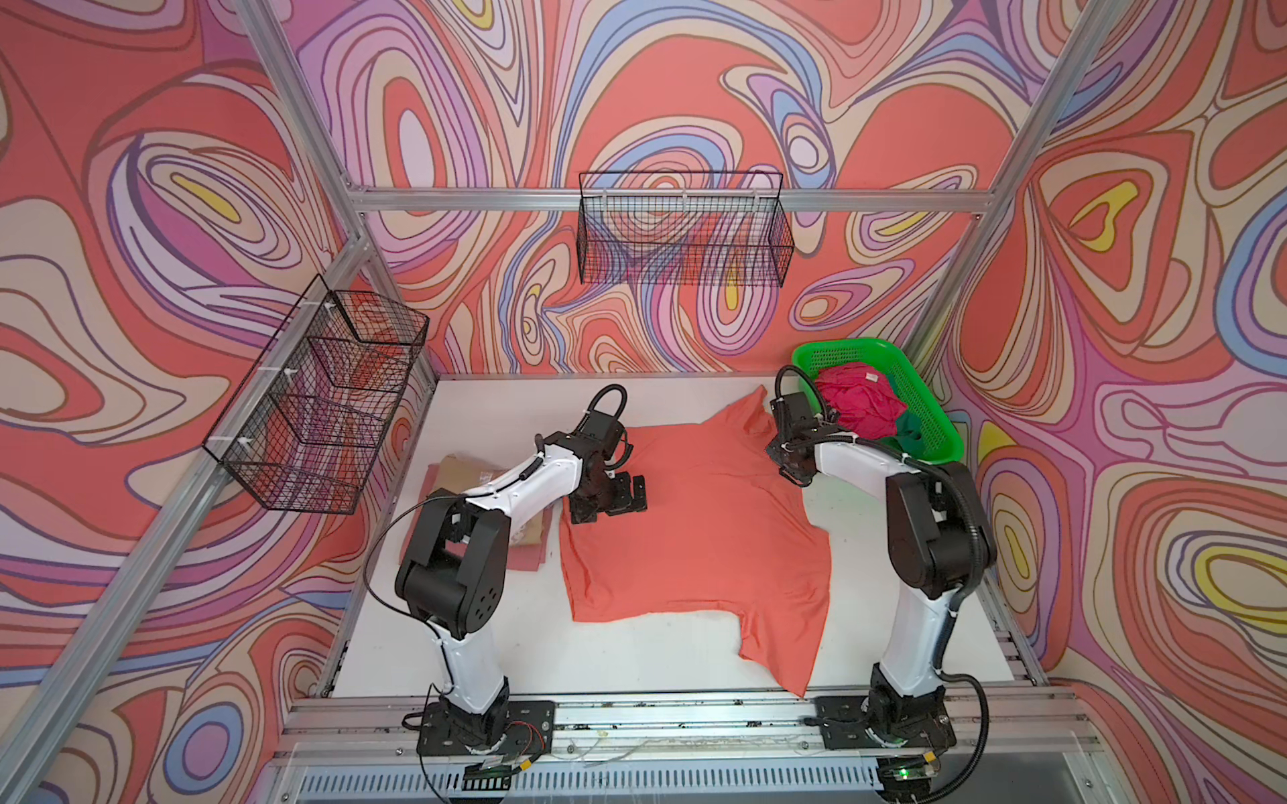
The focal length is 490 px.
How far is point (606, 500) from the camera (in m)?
0.817
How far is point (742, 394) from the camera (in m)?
1.210
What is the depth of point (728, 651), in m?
0.822
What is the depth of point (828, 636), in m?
0.835
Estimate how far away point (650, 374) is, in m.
1.288
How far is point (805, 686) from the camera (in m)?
0.783
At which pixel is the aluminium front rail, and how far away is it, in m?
(987, 723), 0.706 m
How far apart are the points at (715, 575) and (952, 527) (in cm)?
45.5
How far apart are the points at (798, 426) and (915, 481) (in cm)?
28.4
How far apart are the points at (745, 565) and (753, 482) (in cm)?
17.9
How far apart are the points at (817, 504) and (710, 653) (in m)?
0.376
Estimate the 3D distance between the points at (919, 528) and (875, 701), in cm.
30.4
